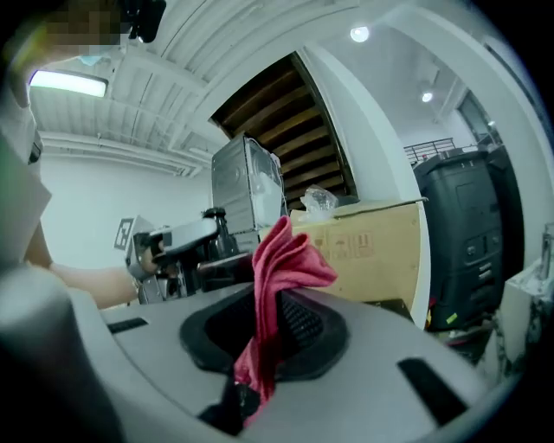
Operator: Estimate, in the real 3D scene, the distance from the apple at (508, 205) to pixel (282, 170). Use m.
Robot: This photo doesn't show any apple.
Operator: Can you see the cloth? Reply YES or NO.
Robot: YES
